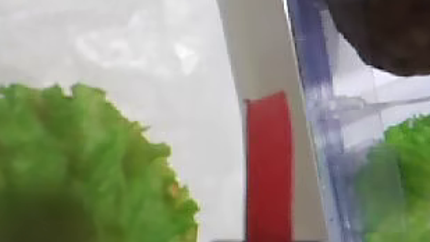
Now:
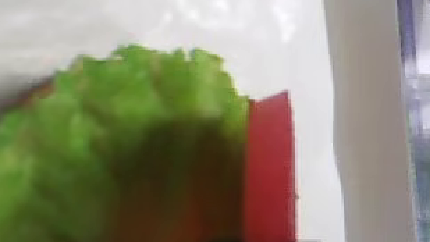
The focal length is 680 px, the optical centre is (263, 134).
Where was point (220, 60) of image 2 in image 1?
[103, 92]
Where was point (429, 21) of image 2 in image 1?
[344, 47]
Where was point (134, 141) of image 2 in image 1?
[21, 165]
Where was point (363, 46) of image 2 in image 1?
[266, 73]
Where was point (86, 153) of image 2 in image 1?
out of view
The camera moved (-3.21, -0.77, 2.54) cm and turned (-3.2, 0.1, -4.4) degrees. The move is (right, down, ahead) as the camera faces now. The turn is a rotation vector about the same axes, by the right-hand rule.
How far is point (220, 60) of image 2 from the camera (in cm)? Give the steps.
Match in image 1: (103, 92)
Lens distortion: small
With the camera's turn undone = (103, 92) rotated by (3.2, -0.1, 4.4) degrees = (106, 41)
Parallax in x = 106 - 220 = -114 px
Pixels from centre = 106 - 263 = -157 px
Depth = (focal length * move right - pixels from centre * move ahead) / parallax = (680 * (-3.21) - (-157) * 2.54) / (-114) = (-2182.8 - (-398.78)) / (-114) = -1784.02 / (-114) = 15.6 cm
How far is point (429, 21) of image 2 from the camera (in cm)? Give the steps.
Match in image 1: (344, 47)
Lens distortion: small
With the camera's turn undone = (344, 47) rotated by (3.2, -0.1, 4.4) degrees = (351, 15)
Parallax in x = 351 - 429 = -78 px
Pixels from centre = 351 - 263 = 88 px
Depth = (focal length * move right - pixels from centre * move ahead) / parallax = (680 * (-3.21) - 88 * 2.54) / (-78) = (-2182.8 - 223.52) / (-78) = -2406.32 / (-78) = 30.9 cm
